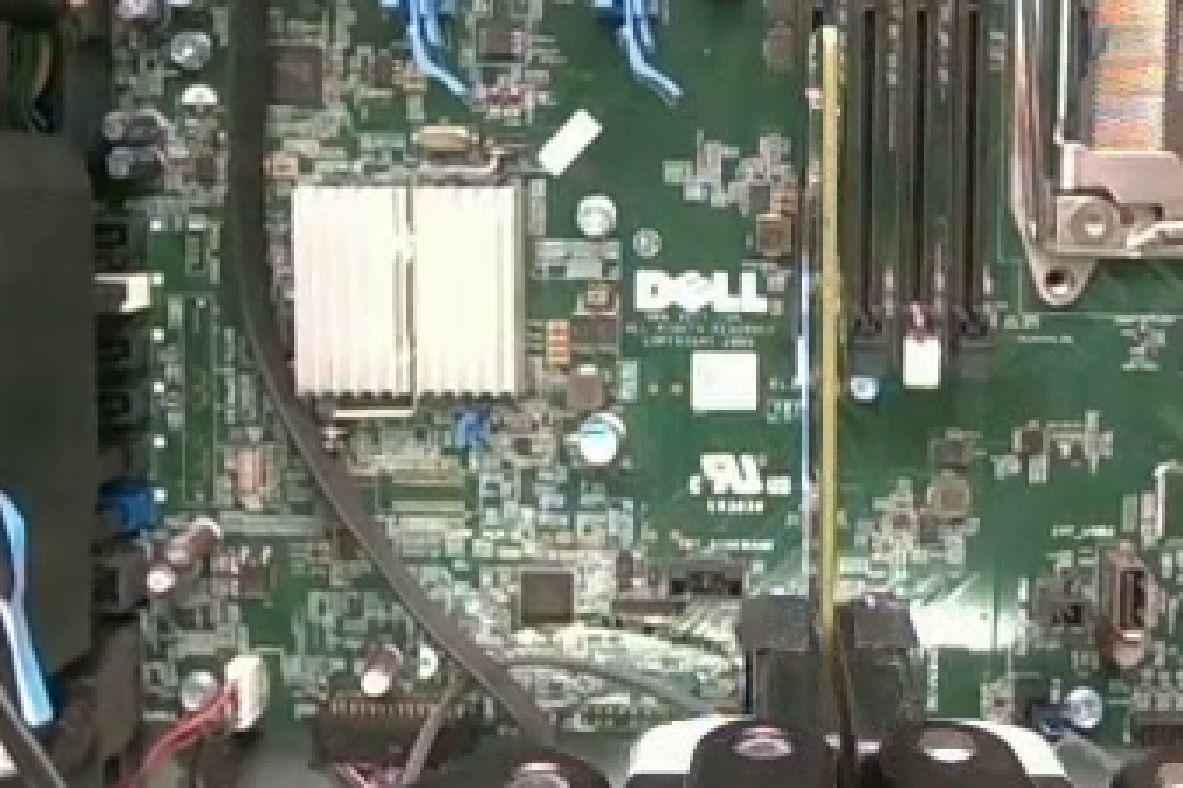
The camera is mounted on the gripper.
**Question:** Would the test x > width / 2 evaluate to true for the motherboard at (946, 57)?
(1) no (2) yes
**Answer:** (2) yes

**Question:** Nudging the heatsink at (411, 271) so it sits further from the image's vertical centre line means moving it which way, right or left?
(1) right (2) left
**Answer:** (2) left

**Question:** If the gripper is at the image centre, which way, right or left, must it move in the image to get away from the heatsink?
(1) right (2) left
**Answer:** (1) right

